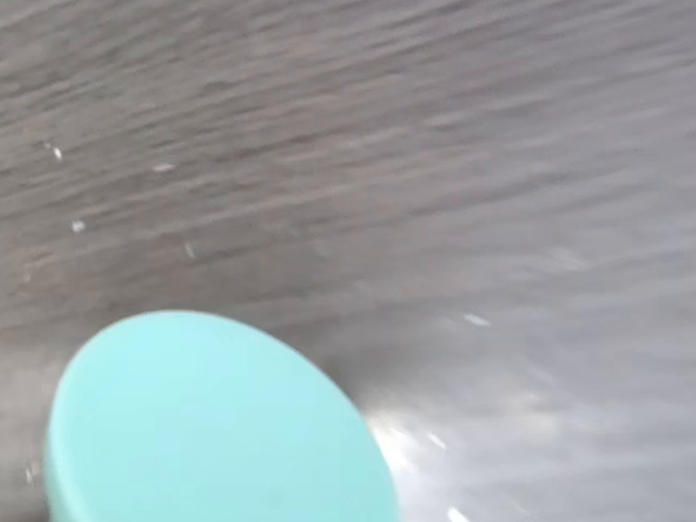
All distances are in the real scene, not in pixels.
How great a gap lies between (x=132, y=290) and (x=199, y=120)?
36 mm

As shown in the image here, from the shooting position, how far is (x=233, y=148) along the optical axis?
10.3cm

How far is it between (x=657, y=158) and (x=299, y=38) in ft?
0.204

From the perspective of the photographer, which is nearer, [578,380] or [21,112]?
[21,112]

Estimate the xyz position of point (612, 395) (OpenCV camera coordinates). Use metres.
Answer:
(0.046, 0.023, 0.123)

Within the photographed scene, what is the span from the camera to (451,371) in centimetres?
11.9

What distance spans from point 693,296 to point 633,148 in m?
0.027

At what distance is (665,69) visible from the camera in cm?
10.6

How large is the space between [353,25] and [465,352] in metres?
0.061

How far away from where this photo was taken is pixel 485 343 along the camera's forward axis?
0.118m

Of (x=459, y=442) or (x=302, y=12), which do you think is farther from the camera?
(x=459, y=442)

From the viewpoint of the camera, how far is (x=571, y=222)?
0.112m

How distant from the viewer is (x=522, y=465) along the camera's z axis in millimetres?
126

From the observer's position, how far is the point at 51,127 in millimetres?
98

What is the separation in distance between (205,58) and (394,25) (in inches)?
1.31

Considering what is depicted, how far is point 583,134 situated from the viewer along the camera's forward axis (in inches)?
4.26

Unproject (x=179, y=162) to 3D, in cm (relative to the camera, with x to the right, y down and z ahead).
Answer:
(-3.3, -1.8, 10.3)

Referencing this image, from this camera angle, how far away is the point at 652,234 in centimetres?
11.4

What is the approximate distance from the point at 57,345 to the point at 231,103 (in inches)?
2.45

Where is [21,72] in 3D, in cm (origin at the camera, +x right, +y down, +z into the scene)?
(-6.3, -3.5, 9.5)
